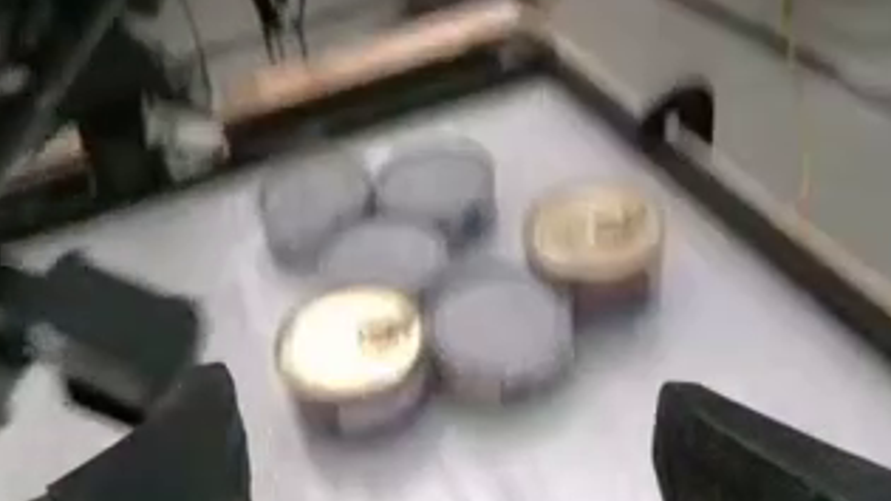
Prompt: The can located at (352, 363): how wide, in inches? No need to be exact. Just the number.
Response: 3

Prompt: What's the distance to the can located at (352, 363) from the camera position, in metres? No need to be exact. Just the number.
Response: 0.50

